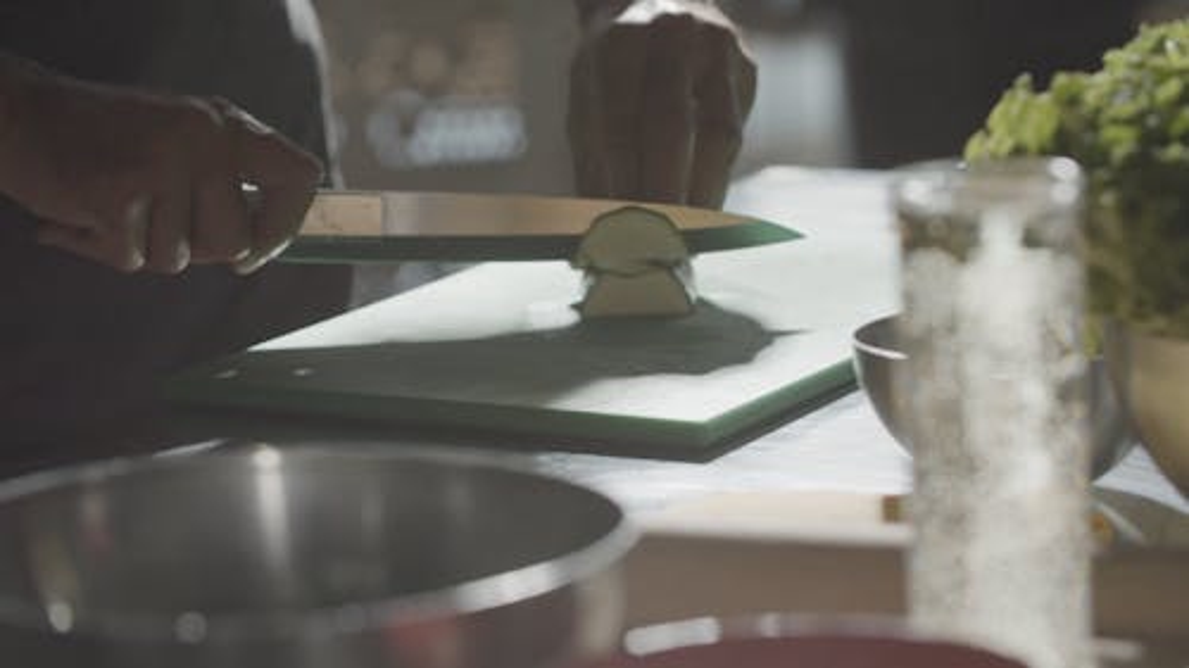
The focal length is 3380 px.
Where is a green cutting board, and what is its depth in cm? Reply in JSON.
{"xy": [567, 360], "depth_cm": 152.2}
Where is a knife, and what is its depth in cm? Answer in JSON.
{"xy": [491, 229], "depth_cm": 165.4}
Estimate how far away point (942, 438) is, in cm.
97.9
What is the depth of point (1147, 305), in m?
1.16
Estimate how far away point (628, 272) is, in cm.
160.2
